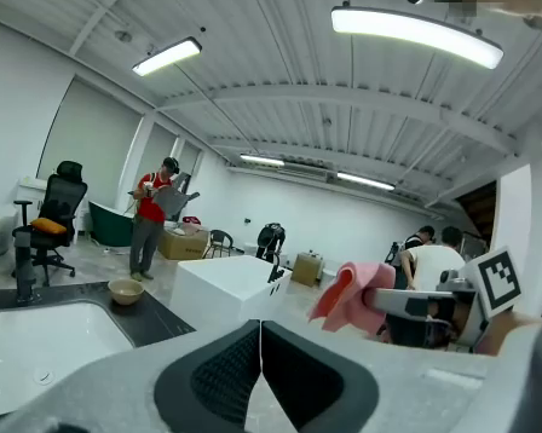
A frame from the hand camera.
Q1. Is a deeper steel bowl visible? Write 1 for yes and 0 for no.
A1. 0

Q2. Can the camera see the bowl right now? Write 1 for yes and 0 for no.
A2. 1

